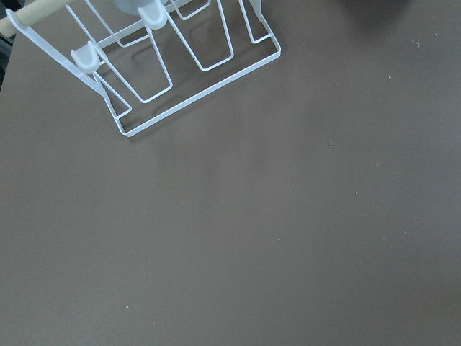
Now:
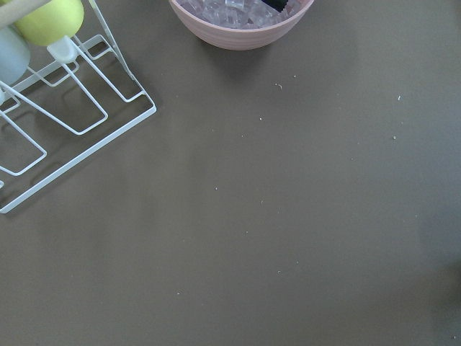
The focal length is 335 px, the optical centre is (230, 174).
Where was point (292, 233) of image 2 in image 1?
[404, 202]
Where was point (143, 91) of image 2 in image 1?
[271, 33]
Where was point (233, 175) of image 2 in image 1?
[350, 133]
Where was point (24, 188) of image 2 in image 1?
[147, 117]
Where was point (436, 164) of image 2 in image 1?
out of view
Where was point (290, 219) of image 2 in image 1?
[405, 187]
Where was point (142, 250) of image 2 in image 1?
[249, 192]
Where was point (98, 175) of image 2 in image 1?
[216, 114]
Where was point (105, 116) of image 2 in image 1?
[231, 55]
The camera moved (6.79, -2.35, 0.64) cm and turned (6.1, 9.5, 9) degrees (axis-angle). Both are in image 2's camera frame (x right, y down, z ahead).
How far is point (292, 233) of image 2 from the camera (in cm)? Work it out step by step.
Match in image 1: (404, 202)
Lens distortion: small
Corrected for the turn = (404, 202) rotated by (-6.1, -9.5, -9) degrees = (345, 213)
Disparity in x = 345 - 292 = 53 px
Pixels from centre = 345 - 230 = 115 px
Depth = (focal length · move right - pixels from centre · move ahead) / disparity = (335 · 6.79 - 115 · 0.64) / 53 = (2274.65 - 73.6) / 53 = 2201.05 / 53 = 41.5 cm
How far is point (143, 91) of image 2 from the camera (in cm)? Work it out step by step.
Match in image 1: (271, 33)
Lens distortion: small
Corrected for the turn = (271, 33) rotated by (-6.1, -9.5, -9) degrees = (196, 73)
Disparity in x = 196 - 143 = 53 px
Pixels from centre = 196 - 230 = -34 px
Depth = (focal length · move right - pixels from centre · move ahead) / disparity = (335 · 6.79 - (-34) · 0.64) / 53 = (2274.65 - (-21.76)) / 53 = 2296.41 / 53 = 43.3 cm
